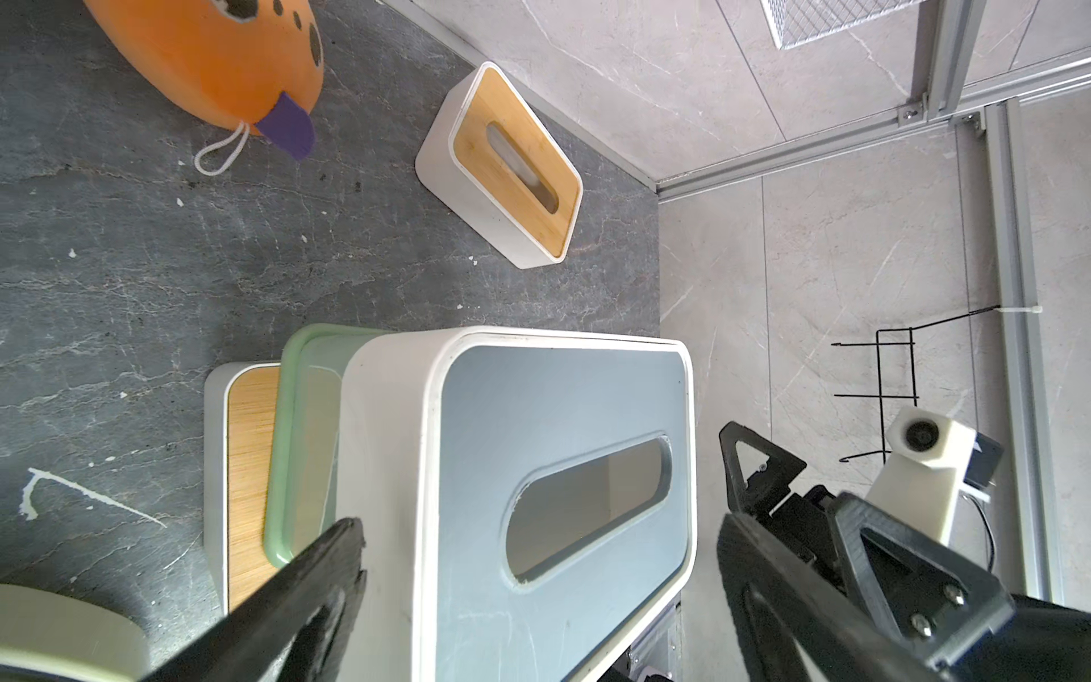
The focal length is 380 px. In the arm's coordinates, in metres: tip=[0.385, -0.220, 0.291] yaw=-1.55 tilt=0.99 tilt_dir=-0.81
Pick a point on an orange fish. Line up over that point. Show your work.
Orange fish: pixel (229, 55)
Where the gripper would land: (479, 518)
Error right in the picture ≈ -0.050 m
Error up in the picture ≈ 0.199 m
Picture right, in the arm's axes = (cos(yaw), sin(yaw)) = (cos(-1.55), sin(-1.55)) = (0.021, -1.000)
Picture up, in the arm's axes = (-sin(yaw), cos(yaw)) = (1.000, 0.021)
Move = error right × picture right + error up × picture up = -0.050 × (0.021, -1.000) + 0.199 × (1.000, 0.021) = (0.198, 0.054) m
Target = tip + move = (0.385, -0.220) + (0.198, 0.054) = (0.583, -0.166) m
Length of the move = √(0.198² + 0.054²) = 0.205 m
Already lined up (within 0.02 m)? 0.205 ≥ 0.02, so no
